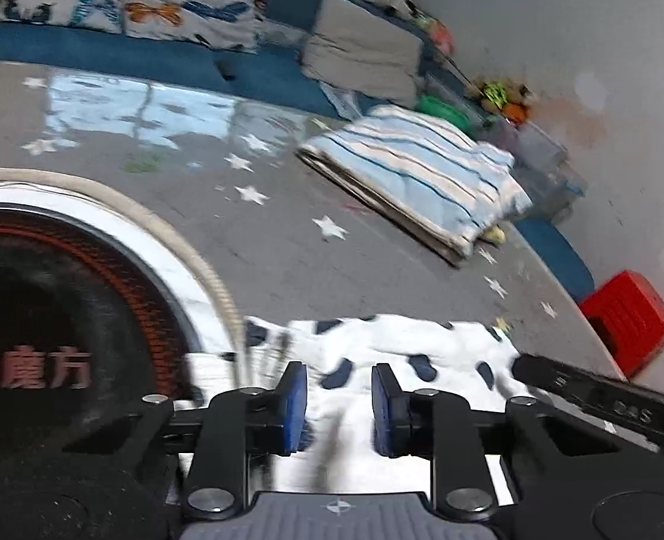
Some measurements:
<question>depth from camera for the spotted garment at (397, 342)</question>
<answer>23.5 cm</answer>
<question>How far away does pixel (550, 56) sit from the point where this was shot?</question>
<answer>175.8 cm</answer>
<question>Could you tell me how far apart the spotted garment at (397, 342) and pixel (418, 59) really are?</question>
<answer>214.7 cm</answer>
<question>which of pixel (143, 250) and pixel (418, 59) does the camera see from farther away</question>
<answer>pixel (418, 59)</answer>
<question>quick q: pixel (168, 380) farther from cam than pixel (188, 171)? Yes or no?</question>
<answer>no</answer>
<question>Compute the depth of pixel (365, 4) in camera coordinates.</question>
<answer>190.4 cm</answer>
